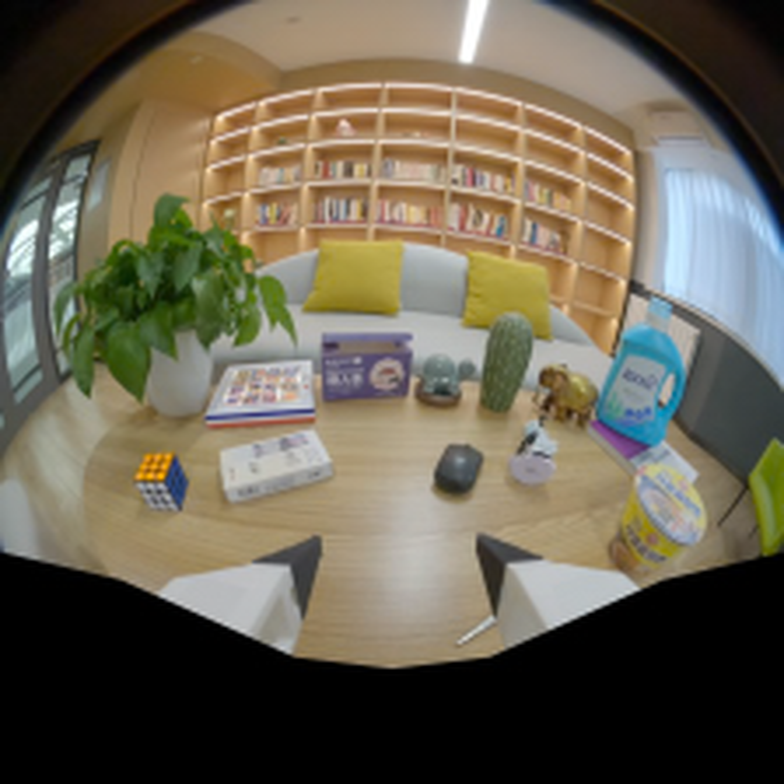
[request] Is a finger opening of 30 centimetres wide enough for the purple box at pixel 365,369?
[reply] Yes
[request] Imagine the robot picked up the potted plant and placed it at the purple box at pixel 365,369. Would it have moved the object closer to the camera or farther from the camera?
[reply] Farther
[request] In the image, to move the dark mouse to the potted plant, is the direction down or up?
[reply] Up
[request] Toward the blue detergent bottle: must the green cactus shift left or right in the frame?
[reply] Right
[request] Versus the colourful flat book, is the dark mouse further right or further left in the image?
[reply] Right
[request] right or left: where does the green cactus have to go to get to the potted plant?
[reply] Left
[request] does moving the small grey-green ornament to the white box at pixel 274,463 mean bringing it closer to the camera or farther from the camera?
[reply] Closer
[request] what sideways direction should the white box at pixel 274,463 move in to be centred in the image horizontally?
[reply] Right
